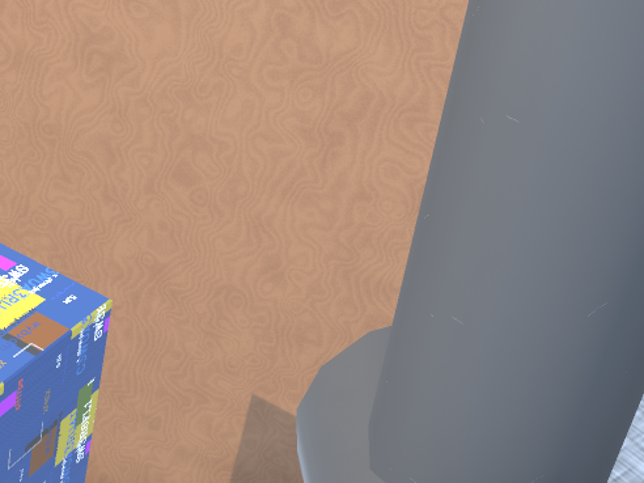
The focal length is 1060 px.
Input: Range to pixel (x=42, y=73)?
Output: 0.456m
Input: Is pixel (x=177, y=342) at a shallower depth than pixel (x=487, y=419)? Return a boolean.
Output: False
Input: So how far away from us is pixel (x=111, y=419) in this picture?
Output: 0.543m
Input: Distance between pixel (x=177, y=342) and pixel (x=18, y=368) please
Output: 0.163m
Input: Estimate the distance from the camera to pixel (x=539, y=94).
Output: 0.230m
Input: Please tell me the depth of pixel (x=18, y=368) as seen from the camera.
Output: 0.348m
Input: At what distance from the camera does pixel (x=111, y=407) appear?
Output: 0.539m
